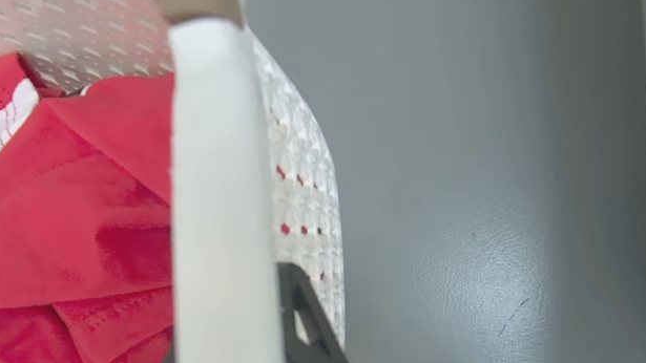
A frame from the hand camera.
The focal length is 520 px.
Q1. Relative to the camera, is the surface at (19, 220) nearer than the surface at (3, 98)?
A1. Yes

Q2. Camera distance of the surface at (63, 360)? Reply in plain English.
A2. The image puts the surface at (63, 360) at a depth of 14.9cm.

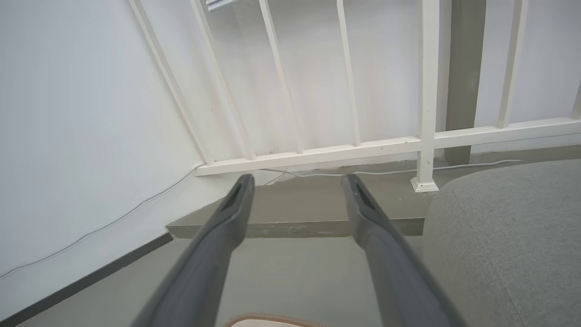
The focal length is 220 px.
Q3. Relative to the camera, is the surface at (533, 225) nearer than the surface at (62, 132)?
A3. Yes

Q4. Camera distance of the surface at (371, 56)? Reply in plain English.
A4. The image puts the surface at (371, 56) at a depth of 80.8cm.

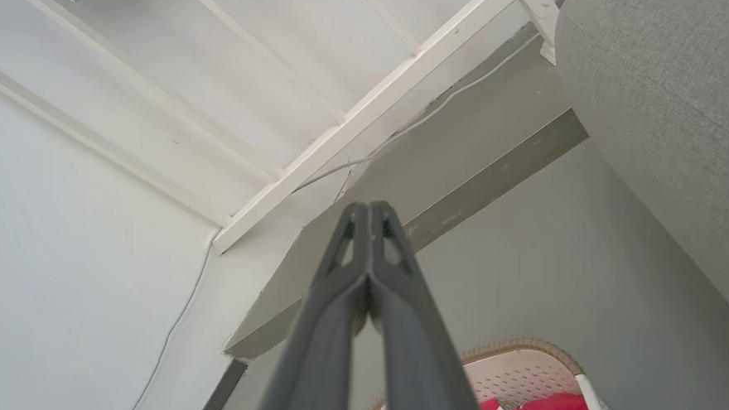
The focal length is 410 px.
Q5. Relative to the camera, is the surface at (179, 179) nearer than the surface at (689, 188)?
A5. No

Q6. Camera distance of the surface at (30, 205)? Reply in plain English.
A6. The image puts the surface at (30, 205) at a depth of 76.6cm.

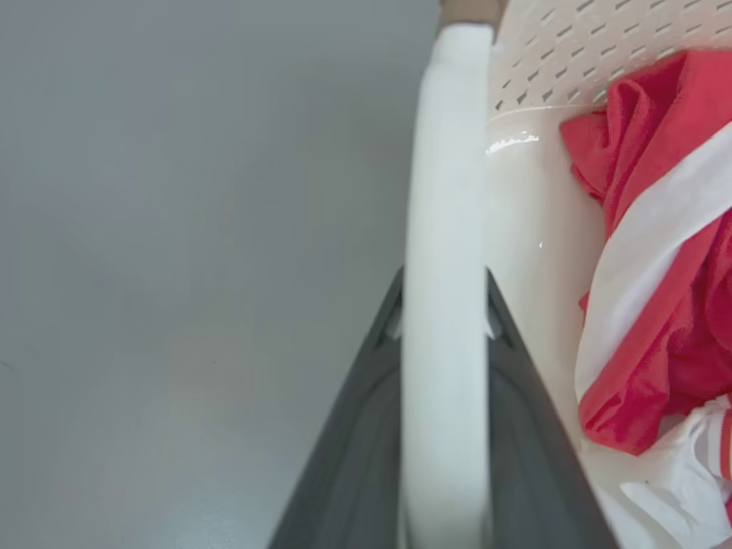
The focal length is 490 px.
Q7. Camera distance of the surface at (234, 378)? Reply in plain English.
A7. The image puts the surface at (234, 378) at a depth of 31.3cm.

